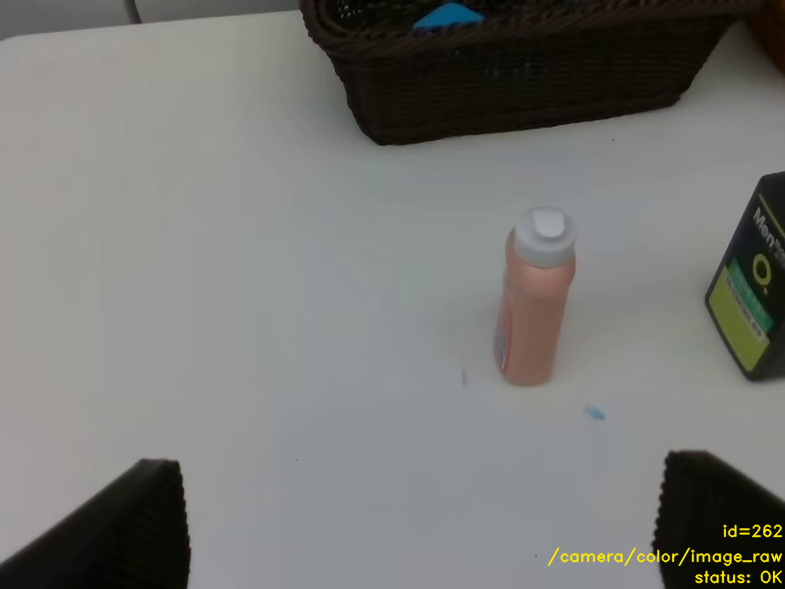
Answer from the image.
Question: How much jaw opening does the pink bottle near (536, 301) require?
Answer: Around 1.3 inches across.

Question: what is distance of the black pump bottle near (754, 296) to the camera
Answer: I'd estimate 15.3 inches.

